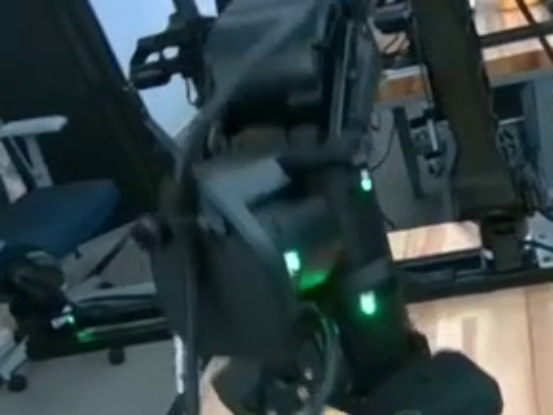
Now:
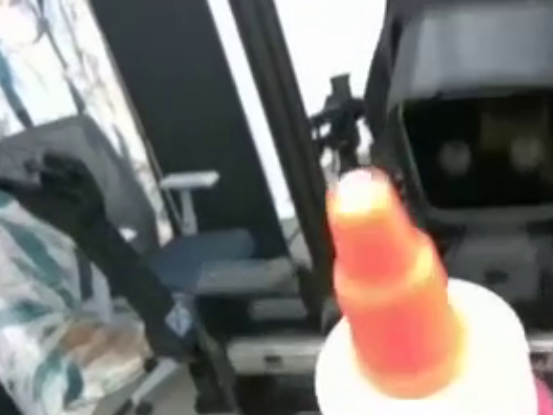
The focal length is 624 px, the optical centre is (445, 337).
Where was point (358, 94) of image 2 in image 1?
[206, 12]
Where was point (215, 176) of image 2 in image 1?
[62, 121]
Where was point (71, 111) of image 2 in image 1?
out of view
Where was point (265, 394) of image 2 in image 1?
moved
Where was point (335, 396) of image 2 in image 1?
moved
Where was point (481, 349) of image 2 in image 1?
moved
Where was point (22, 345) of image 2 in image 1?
out of view
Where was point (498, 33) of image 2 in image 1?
out of view
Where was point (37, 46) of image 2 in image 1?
out of view
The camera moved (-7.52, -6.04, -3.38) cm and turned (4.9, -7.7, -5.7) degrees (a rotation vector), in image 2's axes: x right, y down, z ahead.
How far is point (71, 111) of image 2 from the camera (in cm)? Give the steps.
Match in image 1: out of view, so can't triangulate
Estimated depth ≈ 265.2 cm
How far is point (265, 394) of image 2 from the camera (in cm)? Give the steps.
Match in image 1: it moved, so can't triangulate
Estimated depth ≈ 20.6 cm
